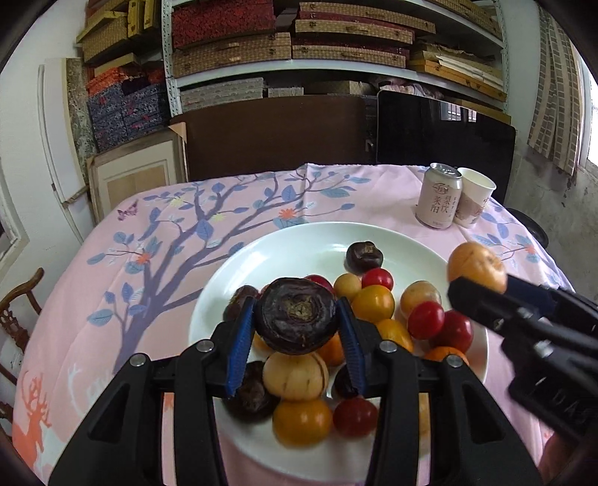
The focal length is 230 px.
gripper aperture needed for the dark purple-brown fruit at column 295, row 319? Answer in cm. Answer: 3.9 centimeters.
Can you estimate how far the paper cup at column 478, row 188 is from the white plate at column 302, row 250? Answer in cm. Answer: 27.9 centimeters.
